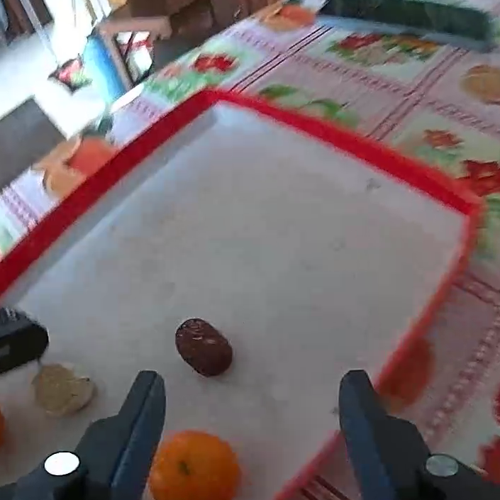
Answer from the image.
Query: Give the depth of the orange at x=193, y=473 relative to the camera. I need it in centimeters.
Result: Around 14.5cm.
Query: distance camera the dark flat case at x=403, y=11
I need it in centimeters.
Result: Around 33.6cm.
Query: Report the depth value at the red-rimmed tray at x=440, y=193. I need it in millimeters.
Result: Around 204mm.
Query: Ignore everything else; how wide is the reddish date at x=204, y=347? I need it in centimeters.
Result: Around 2.1cm.
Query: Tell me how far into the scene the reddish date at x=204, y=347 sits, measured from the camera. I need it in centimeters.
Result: Around 18.8cm.
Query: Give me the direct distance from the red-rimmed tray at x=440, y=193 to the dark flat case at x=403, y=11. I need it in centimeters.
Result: Around 24.8cm.
